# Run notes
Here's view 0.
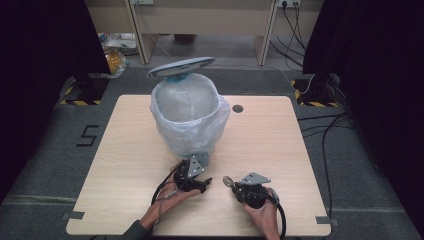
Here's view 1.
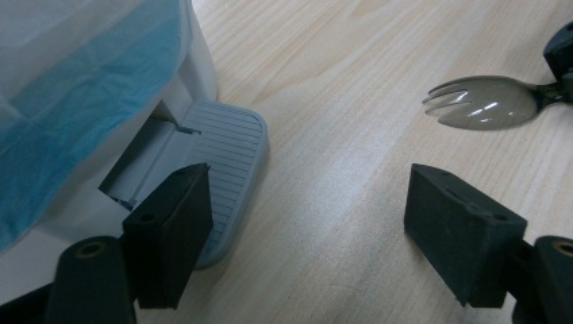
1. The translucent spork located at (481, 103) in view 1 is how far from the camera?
Approximately 13 cm.
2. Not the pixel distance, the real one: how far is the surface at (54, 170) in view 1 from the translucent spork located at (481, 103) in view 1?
Approximately 16 cm.
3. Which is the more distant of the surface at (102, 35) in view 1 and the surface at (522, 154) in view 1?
The surface at (522, 154) in view 1.
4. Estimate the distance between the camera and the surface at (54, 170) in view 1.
Approximately 7 cm.
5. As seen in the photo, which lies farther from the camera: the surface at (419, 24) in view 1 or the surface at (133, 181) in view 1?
The surface at (419, 24) in view 1.
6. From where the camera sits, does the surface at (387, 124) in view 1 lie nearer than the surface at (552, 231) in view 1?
No.
